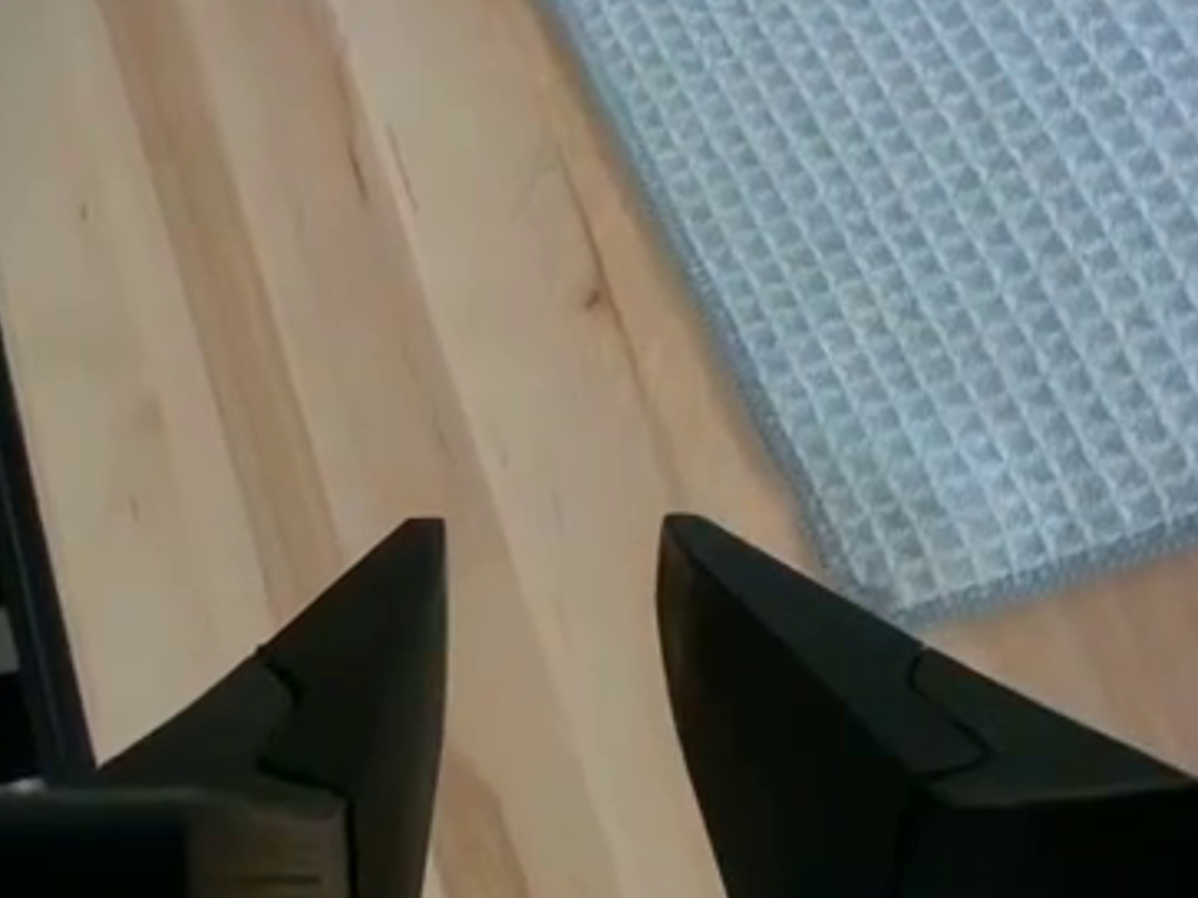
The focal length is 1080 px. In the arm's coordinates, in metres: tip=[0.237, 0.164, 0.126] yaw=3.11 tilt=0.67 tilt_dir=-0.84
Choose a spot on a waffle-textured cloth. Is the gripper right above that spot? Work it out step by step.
Waffle-textured cloth: at (1057, 70)
Spot straight below the gripper: (817, 540)
Gap right in the image ≈ 0.049 m
Gap up in the image ≈ 0.095 m
Image right, in the arm's axes = (cos(yaw), sin(yaw)) = (cos(3.11), sin(3.11)) = (-1.000, 0.032)
Image up, in the arm's axes = (-sin(yaw), cos(yaw)) = (-0.032, -1.000)
Move = gap right × image right + gap up × image up = 0.049 × (-1.000, 0.032) + 0.095 × (-0.032, -1.000) = (-0.052, -0.093) m
Goal = tip + move = (0.237, 0.164) + (-0.052, -0.093) = (0.185, 0.071) m
Distance to move = √((-0.052)² + (-0.093)²) = 0.107 m
Lined up (within 0.02 m)? 0.107 ≥ 0.02, so no
